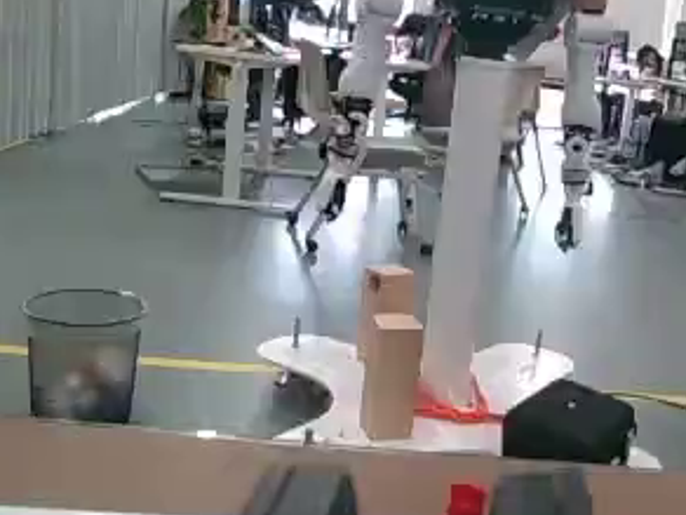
Question: I need to know which of the point at x=184, y=132 and the point at x=257, y=177 is farther from the camera.
Answer: Farther: the point at x=184, y=132

Question: How much farther than the point at x=454, y=457 is the point at x=677, y=217 from the camera? Report lengths in cm.
Answer: by 492 centimetres

Question: camera to the point at x=452, y=457 distance pls
Report lengths in cm.
Answer: It's roughly 48 centimetres from the lens.

